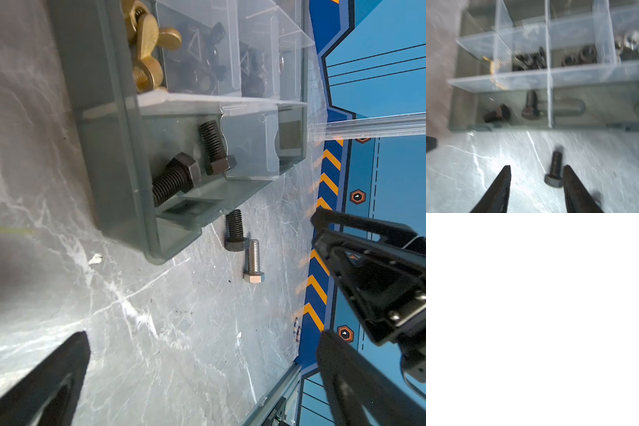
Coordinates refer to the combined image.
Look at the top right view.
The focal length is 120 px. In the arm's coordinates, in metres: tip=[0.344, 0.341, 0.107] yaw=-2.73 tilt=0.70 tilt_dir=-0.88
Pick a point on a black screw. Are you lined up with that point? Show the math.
Black screw: at (554, 169)
Spot straight below the gripper: (549, 151)
Error right in the image ~ 0.008 m
Error up in the image ~ -0.019 m
Image right, in the arm's axes = (cos(yaw), sin(yaw)) = (cos(-2.73), sin(-2.73)) = (-0.916, -0.400)
Image up, in the arm's axes = (-sin(yaw), cos(yaw)) = (0.400, -0.916)
Move = error right * image right + error up * image up = 0.008 * (-0.916, -0.400) + (-0.019) * (0.400, -0.916) = (-0.015, 0.014) m
New position = tip + move = (0.344, 0.341) + (-0.015, 0.014) = (0.329, 0.355) m
Length of the move = sqrt((-0.015)**2 + 0.014**2) = 0.021 m
Lined up (within 0.02 m)? 0.021 >= 0.02, so no
